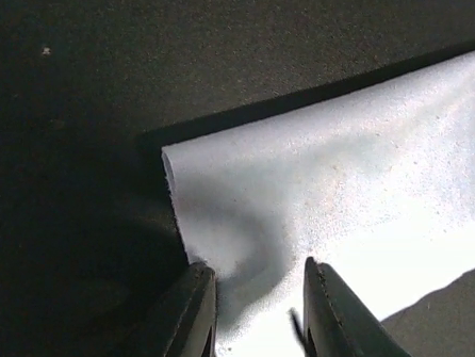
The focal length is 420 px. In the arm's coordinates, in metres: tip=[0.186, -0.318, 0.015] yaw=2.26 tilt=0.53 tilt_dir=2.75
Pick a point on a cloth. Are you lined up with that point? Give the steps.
Cloth: at (410, 179)
Spot straight below the gripper: (251, 273)
Error right in the picture ≈ 0.048 m
Error up in the picture ≈ 0.017 m
Picture right, in the arm's axes = (cos(yaw), sin(yaw)) = (cos(2.26), sin(2.26)) = (-0.636, 0.772)
Picture up, in the arm's axes = (-sin(yaw), cos(yaw)) = (-0.772, -0.636)
Move = error right × picture right + error up × picture up = 0.048 × (-0.636, 0.772) + 0.017 × (-0.772, -0.636) = (-0.044, 0.026) m
New position = tip + move = (0.186, -0.318) + (-0.044, 0.026) = (0.142, -0.292) m
Length of the move = √((-0.044)² + 0.026²) = 0.051 m
Lined up (within 0.02 m)? 0.051 ≥ 0.02, so no
